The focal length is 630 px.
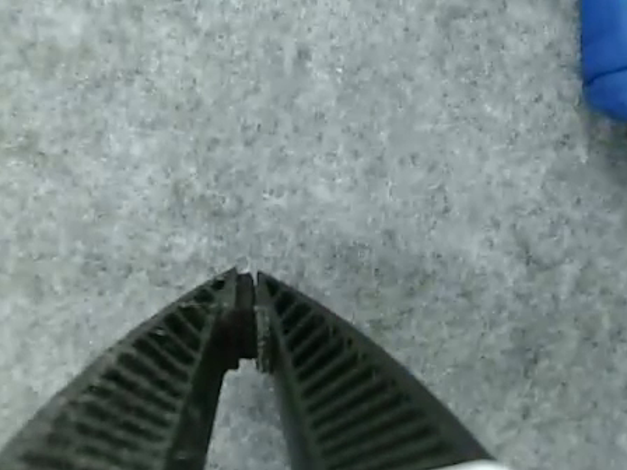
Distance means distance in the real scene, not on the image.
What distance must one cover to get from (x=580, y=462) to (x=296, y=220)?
8.5 cm

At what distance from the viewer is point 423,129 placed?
14.7 centimetres

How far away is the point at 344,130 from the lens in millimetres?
145

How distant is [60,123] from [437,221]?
88 millimetres

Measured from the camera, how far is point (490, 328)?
0.148m

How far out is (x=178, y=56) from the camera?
0.465ft

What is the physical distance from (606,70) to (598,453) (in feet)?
0.281

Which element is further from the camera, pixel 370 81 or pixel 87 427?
pixel 370 81

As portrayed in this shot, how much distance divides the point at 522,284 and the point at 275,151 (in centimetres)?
6.5

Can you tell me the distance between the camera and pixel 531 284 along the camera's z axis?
149 millimetres

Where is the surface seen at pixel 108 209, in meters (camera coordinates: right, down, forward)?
(-0.045, -0.006, 0.139)

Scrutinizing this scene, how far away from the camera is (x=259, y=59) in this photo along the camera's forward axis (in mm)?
144

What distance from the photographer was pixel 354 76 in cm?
14.6

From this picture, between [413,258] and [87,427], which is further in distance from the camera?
[413,258]

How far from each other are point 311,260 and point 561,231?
0.194 ft

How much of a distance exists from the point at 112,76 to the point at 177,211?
34 mm

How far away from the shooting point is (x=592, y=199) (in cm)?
15.1

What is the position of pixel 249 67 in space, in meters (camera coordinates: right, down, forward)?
(-0.015, -0.038, 0.143)

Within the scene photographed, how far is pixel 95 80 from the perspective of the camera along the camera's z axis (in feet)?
0.458

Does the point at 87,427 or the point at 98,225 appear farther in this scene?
the point at 98,225

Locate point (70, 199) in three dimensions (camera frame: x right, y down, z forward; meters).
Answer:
(-0.053, -0.008, 0.138)
